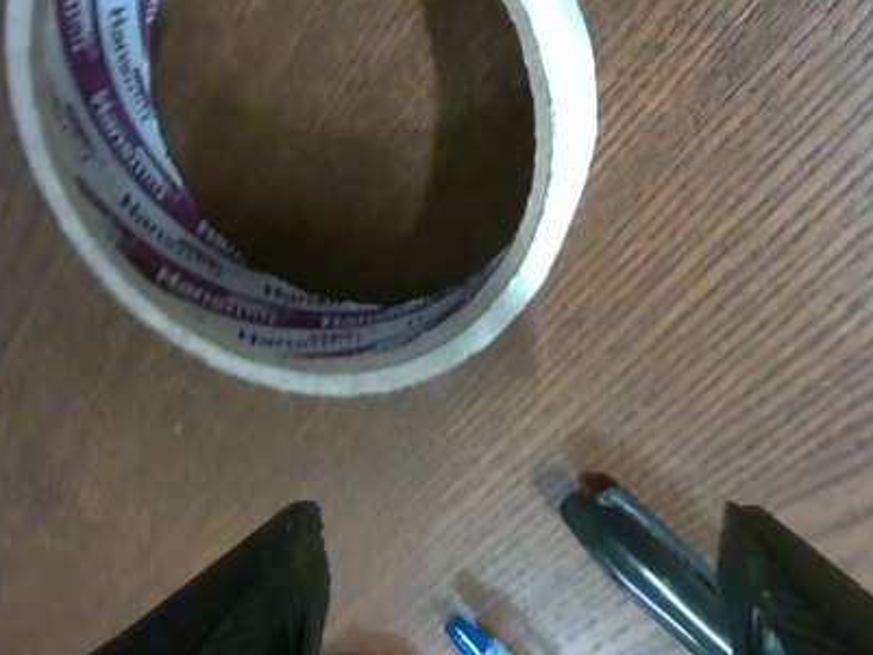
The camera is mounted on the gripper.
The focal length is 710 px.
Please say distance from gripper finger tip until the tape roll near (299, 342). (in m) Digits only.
0.055
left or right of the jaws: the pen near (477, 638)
left
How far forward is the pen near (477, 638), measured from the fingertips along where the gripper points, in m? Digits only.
0.042
